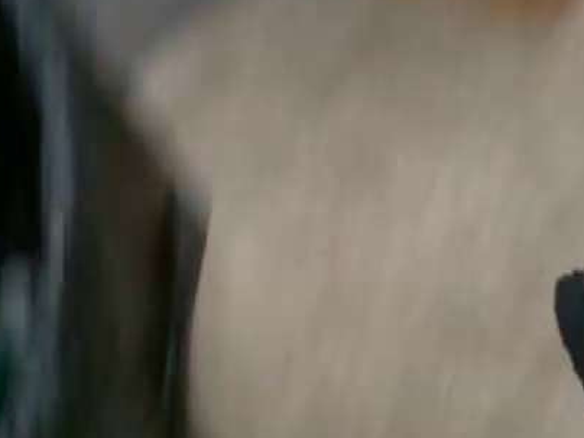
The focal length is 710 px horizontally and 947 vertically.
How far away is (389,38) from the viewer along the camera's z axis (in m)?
0.850

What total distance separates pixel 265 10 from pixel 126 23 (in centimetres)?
18.1

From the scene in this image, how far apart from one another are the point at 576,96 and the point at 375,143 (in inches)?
7.90

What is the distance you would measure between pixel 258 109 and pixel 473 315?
12.49 inches

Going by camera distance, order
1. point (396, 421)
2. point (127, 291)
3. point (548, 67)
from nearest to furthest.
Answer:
point (127, 291)
point (396, 421)
point (548, 67)

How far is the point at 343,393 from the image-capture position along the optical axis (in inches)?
22.16

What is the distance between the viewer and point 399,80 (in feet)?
2.621

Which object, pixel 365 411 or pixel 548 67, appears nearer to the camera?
pixel 365 411

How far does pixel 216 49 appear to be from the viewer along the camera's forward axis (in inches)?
34.77

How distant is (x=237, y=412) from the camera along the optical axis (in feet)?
1.850

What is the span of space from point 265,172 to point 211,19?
25.7 cm

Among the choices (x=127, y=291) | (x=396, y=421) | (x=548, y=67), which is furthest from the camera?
(x=548, y=67)

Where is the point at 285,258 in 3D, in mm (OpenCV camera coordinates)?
(-8, 28, 660)

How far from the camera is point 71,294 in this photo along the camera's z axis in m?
0.197

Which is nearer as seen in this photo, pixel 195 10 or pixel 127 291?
pixel 127 291

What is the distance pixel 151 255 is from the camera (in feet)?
0.822

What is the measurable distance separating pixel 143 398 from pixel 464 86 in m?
0.608

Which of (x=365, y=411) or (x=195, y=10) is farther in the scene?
(x=195, y=10)

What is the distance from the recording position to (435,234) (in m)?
0.655

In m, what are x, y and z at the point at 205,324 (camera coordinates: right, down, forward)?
(-0.078, 0.071, 0.621)

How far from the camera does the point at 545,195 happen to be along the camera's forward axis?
0.667m

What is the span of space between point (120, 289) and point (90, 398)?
3.1cm

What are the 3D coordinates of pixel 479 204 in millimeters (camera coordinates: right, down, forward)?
(169, -8, 672)
